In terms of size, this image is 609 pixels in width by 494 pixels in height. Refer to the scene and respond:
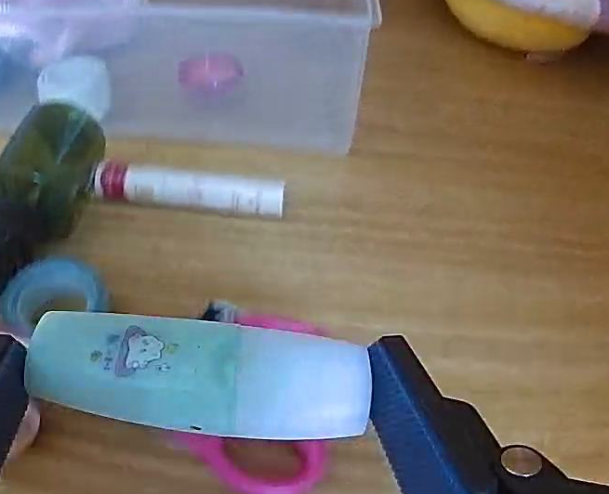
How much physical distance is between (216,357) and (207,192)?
13.7 centimetres

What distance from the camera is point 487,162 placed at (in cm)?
28.0

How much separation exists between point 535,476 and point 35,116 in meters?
0.228

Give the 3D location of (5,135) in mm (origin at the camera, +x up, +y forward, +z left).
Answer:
(60, 275, 160)

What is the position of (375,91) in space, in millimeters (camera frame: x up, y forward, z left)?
(87, 319, -42)

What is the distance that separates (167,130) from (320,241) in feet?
0.318

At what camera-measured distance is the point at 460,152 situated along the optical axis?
0.282 meters

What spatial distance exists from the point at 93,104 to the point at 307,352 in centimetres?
19.9

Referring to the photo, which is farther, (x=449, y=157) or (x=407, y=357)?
(x=449, y=157)

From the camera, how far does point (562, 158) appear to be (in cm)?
28.6

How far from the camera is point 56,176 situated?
0.204 metres

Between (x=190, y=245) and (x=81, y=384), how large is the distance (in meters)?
0.127

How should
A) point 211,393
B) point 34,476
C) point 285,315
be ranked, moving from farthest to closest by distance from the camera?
1. point 285,315
2. point 34,476
3. point 211,393

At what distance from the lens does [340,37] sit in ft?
0.747

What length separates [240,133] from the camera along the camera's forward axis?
0.269m

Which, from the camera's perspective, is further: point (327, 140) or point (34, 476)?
point (327, 140)

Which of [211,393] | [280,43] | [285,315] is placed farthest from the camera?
[280,43]

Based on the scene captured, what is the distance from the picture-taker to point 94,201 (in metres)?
0.244

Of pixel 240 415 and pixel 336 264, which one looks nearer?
pixel 240 415

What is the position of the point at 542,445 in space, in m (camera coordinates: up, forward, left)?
(-0.067, 0.175, -0.083)

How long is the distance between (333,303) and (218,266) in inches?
1.86

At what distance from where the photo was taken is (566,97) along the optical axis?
33.0 centimetres

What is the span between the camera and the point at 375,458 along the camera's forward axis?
172 mm
